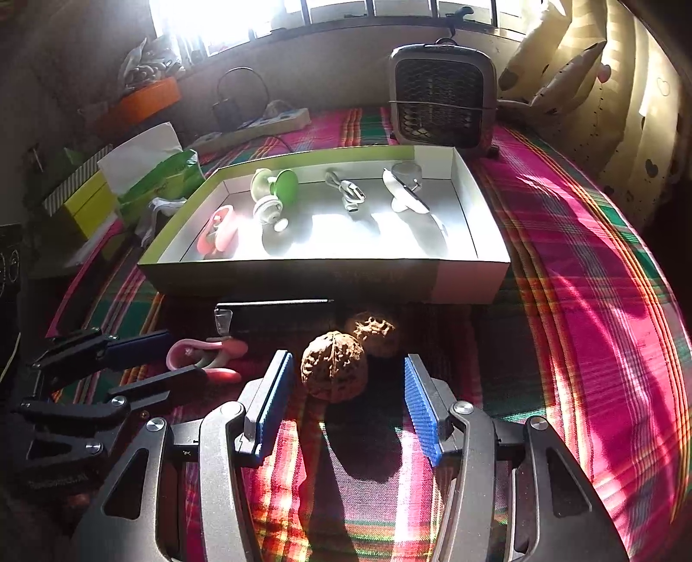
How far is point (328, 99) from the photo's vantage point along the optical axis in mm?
492

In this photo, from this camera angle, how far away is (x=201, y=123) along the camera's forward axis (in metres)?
0.527

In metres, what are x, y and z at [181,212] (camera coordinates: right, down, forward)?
(-0.146, -0.069, 0.201)

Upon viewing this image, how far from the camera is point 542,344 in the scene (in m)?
0.117

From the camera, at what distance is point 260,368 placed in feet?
0.446

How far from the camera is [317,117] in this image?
441 mm

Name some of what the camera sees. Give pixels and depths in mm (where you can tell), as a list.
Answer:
- walnut (334, 365): 105 mm
- bedspread (584, 268)

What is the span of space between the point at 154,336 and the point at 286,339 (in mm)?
85

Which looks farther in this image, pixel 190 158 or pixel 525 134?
pixel 525 134

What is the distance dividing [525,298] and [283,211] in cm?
20.0

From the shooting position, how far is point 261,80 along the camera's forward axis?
1.491 ft

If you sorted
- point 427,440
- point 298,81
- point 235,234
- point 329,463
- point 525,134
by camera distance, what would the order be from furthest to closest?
point 298,81
point 525,134
point 235,234
point 329,463
point 427,440

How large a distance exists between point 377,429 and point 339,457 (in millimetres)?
22

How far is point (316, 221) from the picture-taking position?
20.6 cm

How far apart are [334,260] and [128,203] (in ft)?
1.047

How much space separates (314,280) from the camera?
0.451 feet

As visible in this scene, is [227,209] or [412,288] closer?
[412,288]

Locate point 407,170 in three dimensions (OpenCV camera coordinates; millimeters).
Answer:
(55, -102, 207)
